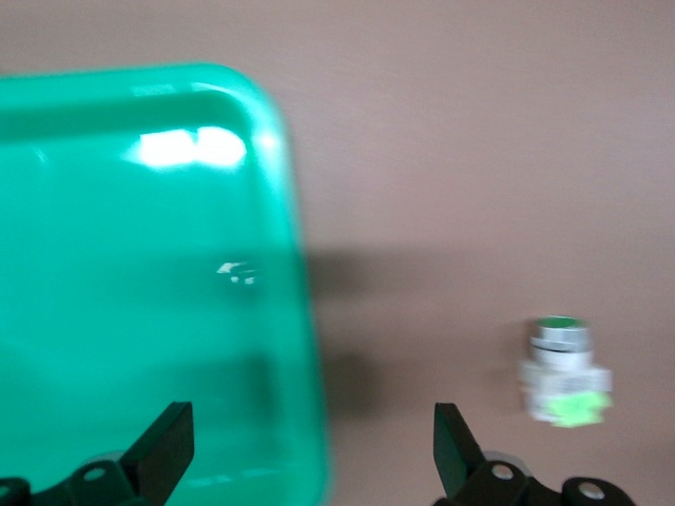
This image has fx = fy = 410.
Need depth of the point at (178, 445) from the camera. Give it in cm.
Its depth is about 13.6 centimeters.
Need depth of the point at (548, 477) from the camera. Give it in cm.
Its depth is about 28.7 centimeters.
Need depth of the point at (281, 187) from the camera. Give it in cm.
Its depth is about 20.9 centimeters.
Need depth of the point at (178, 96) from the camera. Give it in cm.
Its depth is about 20.2 centimeters.
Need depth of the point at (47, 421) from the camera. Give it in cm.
Its depth is about 23.9 centimeters.
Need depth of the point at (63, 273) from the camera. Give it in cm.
Its depth is about 22.9 centimeters.
